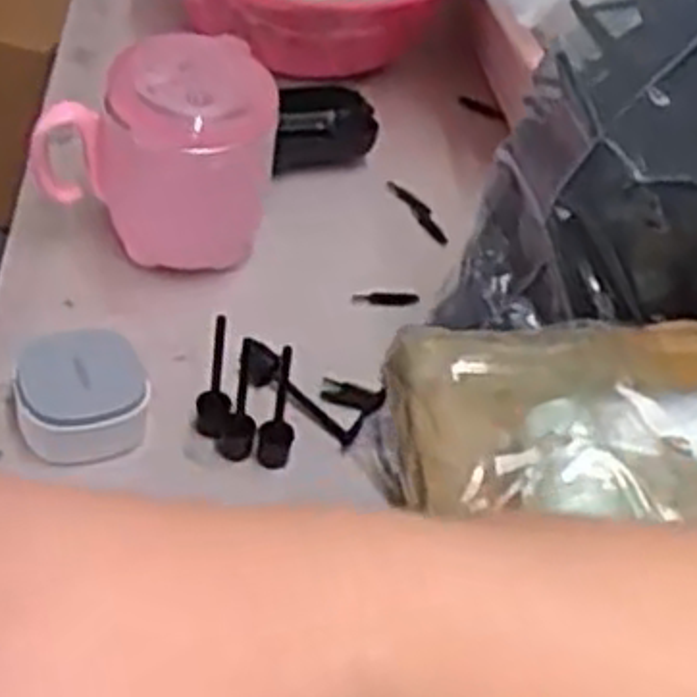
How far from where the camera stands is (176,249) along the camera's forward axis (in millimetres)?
589

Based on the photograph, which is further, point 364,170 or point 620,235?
point 364,170

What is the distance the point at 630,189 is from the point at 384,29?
34.0cm

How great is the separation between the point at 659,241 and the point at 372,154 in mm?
286

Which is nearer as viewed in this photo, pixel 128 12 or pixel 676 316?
pixel 676 316

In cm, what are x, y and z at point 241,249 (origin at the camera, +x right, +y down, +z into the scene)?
(-5.2, -4.8, 60.1)

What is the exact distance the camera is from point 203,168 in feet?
1.80

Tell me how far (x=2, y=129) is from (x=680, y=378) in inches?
51.88

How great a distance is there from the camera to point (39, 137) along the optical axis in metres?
0.57

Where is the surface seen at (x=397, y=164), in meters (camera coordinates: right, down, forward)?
(0.026, -0.100, 0.676)

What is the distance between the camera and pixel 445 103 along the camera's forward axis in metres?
0.77

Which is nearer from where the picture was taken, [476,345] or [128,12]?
[476,345]

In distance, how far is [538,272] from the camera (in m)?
0.45

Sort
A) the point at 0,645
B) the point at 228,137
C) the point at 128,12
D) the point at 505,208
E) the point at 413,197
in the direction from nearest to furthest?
the point at 0,645, the point at 505,208, the point at 228,137, the point at 413,197, the point at 128,12

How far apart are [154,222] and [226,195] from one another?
0.137 ft

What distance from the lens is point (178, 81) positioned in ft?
1.81

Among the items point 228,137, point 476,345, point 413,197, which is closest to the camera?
point 476,345

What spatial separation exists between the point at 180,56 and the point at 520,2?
0.592 feet

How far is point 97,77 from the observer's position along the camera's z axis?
0.74 m

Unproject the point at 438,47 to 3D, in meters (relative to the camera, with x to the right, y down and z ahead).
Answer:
(0.052, -0.177, 0.732)

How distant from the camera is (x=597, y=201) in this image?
0.42 m

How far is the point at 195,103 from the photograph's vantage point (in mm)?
552

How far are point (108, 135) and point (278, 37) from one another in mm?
167
